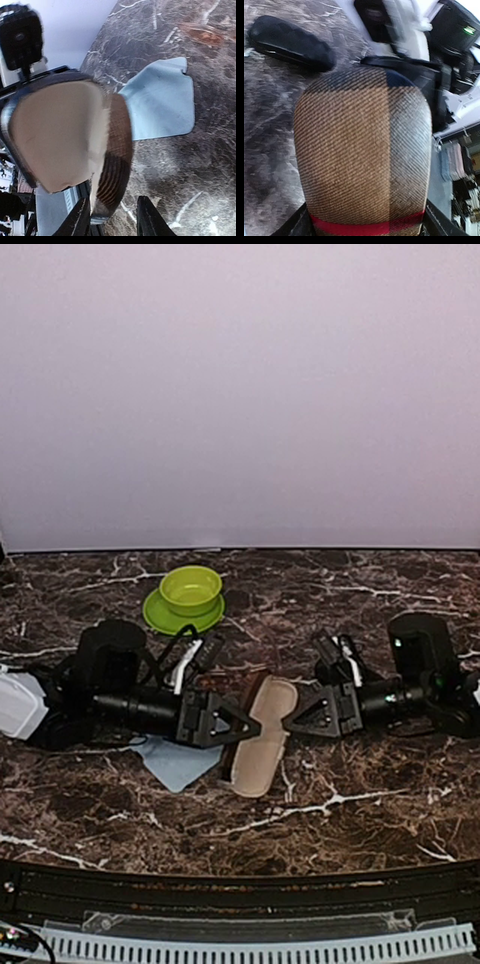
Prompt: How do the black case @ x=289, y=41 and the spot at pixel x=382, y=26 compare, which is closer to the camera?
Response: The spot at pixel x=382, y=26

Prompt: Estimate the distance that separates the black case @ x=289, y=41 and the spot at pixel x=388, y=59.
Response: 5.8 inches

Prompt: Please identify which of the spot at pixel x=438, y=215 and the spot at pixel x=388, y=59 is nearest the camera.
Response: The spot at pixel x=438, y=215

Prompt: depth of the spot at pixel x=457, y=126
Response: 26.8 inches

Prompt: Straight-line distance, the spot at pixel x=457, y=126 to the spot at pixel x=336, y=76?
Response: 30.0 inches

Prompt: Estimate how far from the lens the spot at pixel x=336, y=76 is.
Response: 2.6 inches

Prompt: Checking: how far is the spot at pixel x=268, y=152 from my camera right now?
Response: 6.6 inches

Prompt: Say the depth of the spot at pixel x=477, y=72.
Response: 8.7 inches

